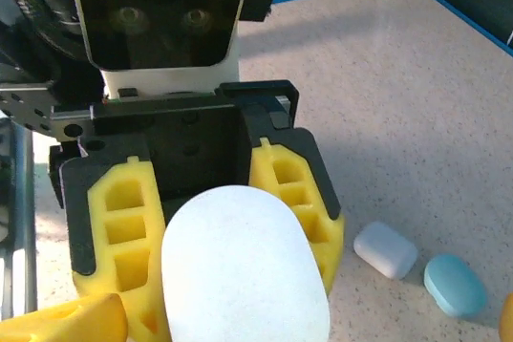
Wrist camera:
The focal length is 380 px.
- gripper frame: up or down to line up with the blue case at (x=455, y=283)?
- Down.
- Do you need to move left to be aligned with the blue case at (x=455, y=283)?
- No.
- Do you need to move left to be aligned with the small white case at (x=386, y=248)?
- No.
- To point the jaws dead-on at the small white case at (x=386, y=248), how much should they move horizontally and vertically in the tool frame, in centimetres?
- Right 7 cm and down 15 cm.
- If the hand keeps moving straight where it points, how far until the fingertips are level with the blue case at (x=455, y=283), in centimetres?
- 19 cm.
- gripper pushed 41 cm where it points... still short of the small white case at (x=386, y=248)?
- No.
